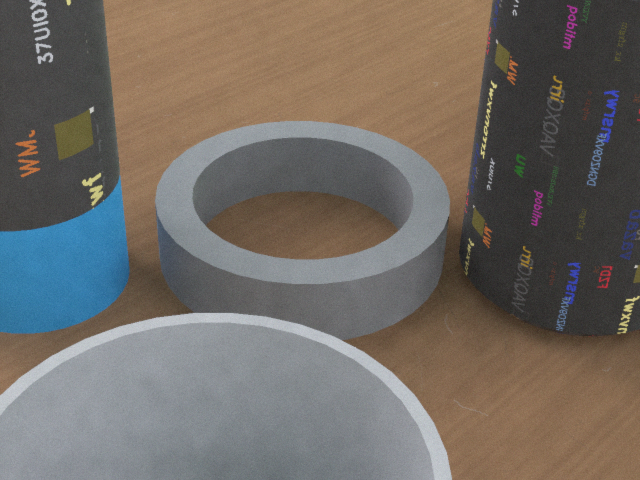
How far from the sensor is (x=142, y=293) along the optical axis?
0.347 meters

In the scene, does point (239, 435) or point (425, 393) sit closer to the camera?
point (239, 435)

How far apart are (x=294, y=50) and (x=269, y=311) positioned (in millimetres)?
212

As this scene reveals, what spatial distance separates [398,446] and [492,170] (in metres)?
0.144

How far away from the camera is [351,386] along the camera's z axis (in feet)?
0.664

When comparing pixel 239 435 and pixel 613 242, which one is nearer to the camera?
pixel 239 435

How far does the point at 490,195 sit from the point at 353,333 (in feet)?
0.202

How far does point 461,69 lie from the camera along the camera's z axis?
0.490 metres

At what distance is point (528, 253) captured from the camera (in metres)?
0.319

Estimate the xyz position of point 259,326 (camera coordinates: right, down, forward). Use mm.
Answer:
(-12, 17, 207)

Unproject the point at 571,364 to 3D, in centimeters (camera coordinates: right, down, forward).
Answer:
(7.9, 3.9, 32.5)

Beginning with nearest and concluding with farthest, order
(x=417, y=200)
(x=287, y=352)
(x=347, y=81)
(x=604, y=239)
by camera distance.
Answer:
(x=287, y=352) → (x=604, y=239) → (x=417, y=200) → (x=347, y=81)

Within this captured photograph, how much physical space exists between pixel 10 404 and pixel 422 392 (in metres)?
0.153

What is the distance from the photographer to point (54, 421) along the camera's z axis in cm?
19.9

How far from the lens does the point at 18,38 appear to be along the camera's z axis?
27.2 centimetres

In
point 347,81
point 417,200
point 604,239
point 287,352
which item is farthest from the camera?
point 347,81

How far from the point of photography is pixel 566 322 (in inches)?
12.83

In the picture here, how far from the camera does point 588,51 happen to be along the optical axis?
275 mm

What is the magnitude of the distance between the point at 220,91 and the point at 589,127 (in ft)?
0.713

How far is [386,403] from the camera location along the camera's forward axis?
19.5 centimetres

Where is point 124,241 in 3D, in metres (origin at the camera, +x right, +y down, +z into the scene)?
(-0.065, 0.001, 0.344)

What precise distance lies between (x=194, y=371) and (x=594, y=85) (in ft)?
0.455
